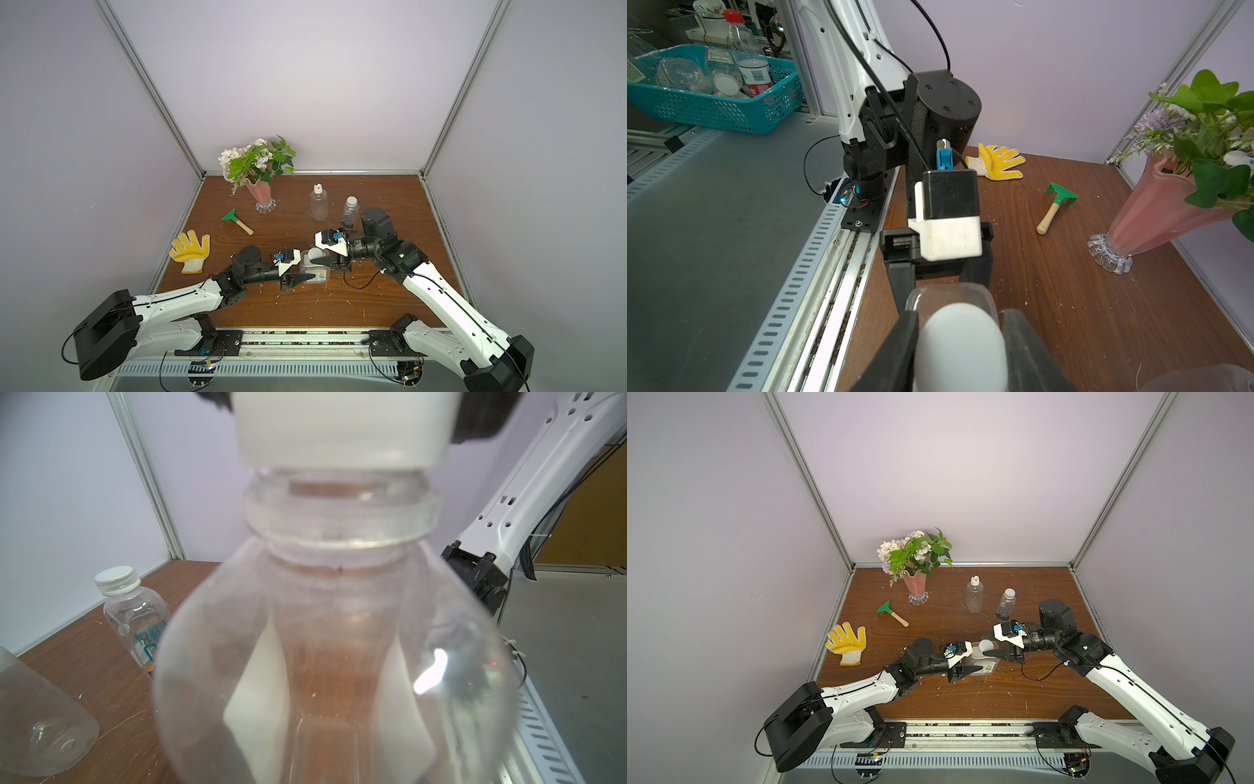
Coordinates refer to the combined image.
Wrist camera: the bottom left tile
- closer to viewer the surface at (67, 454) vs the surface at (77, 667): the surface at (77, 667)
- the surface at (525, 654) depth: 349 mm
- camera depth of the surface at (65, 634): 438 mm
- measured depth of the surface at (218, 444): 515 mm
